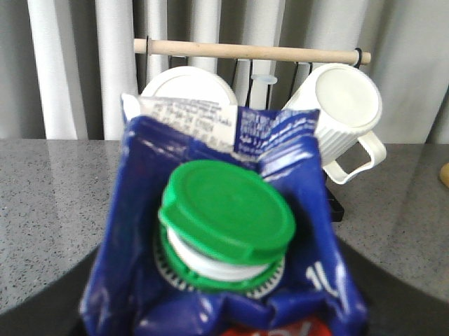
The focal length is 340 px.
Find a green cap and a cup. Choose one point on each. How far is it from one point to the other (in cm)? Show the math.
Green cap: pixel (220, 206), depth ≈ 7.9 cm
Cup: pixel (337, 89), depth ≈ 31.5 cm
Difference across the image ≈ 12.6 cm
Depth difference = 31.5 - 7.9 = 23.6 cm
Distance = sqrt(difference across the image^2 + depth difference^2) = sqrt(12.6^2 + 23.6^2) = 26.8 cm
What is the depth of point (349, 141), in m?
0.31
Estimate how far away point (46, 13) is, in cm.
44.4
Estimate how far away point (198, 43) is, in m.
0.34
